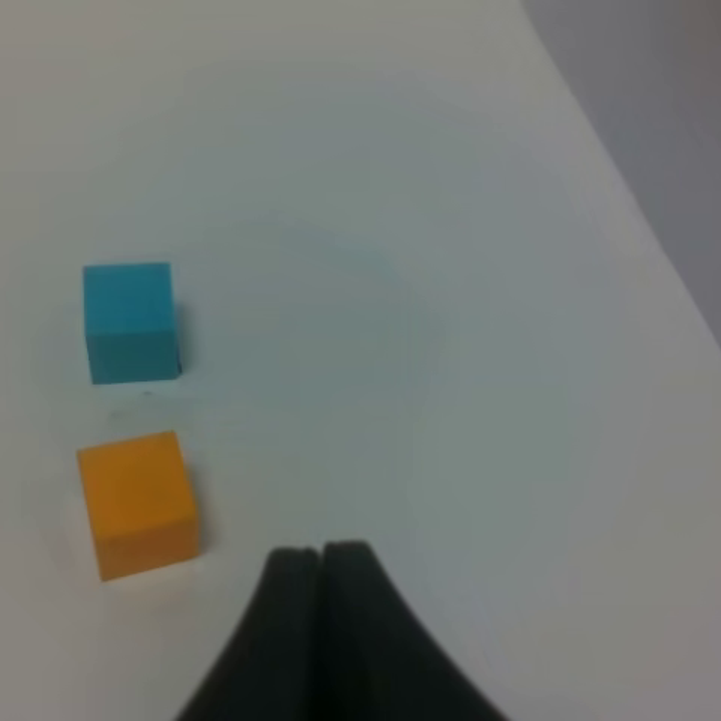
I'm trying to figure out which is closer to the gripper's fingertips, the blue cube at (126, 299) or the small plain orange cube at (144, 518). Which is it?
the small plain orange cube
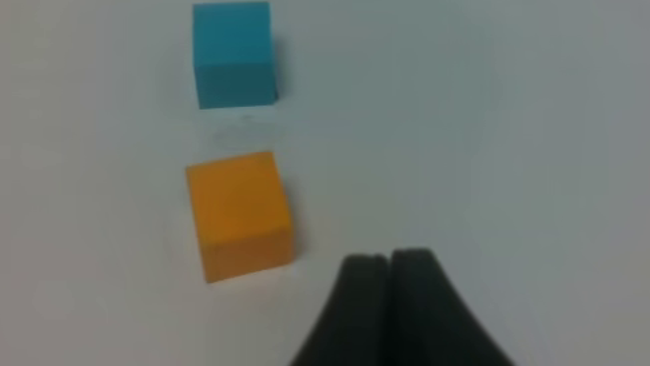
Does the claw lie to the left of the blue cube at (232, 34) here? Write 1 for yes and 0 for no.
0
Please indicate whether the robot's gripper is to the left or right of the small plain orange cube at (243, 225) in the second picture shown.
right
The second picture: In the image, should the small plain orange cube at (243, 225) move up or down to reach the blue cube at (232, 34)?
up
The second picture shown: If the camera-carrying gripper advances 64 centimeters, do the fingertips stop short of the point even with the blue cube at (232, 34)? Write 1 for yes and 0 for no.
0
